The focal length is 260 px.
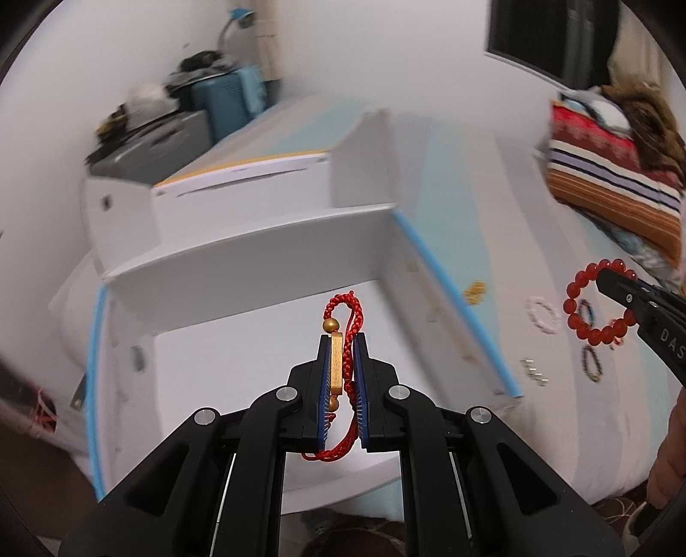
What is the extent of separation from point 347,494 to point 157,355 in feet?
0.937

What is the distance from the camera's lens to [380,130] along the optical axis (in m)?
0.267

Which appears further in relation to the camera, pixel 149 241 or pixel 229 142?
pixel 229 142

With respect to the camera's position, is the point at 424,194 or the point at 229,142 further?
the point at 229,142

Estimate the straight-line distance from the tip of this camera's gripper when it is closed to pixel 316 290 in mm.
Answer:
214

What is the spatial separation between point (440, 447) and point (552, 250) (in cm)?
62.7

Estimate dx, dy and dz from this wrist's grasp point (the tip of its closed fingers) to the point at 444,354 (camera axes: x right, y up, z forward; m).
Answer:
(0.104, -0.038, 0.112)

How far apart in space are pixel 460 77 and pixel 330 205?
993mm

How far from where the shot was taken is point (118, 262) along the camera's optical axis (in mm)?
228

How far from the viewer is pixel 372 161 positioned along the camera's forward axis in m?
0.308

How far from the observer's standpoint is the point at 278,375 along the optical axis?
0.274 meters

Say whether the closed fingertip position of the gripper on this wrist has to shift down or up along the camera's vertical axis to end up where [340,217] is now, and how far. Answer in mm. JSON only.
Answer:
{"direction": "up", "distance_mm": 101}

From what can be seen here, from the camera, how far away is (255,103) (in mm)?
956

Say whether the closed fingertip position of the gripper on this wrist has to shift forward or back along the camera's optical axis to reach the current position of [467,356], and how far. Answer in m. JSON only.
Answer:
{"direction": "forward", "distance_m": 0.075}

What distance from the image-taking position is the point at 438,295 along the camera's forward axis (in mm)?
232

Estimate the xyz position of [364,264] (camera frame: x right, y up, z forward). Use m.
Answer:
(0.030, 0.022, 0.332)

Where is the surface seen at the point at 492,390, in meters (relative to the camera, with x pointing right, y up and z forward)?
(0.124, -0.089, 0.178)

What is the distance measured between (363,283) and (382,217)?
0.352 feet

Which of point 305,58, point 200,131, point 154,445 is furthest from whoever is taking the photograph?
point 305,58

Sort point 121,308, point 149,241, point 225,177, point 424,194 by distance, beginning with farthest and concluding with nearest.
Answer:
point 424,194 → point 225,177 → point 149,241 → point 121,308

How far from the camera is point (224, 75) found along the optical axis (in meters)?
0.758

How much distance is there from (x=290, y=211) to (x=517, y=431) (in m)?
0.492

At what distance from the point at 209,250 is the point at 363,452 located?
0.822 ft

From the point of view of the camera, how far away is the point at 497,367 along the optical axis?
0.557 ft

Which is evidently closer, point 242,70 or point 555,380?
point 555,380

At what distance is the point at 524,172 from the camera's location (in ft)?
2.455

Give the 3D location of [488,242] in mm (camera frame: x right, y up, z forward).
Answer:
(287, 76, 453)
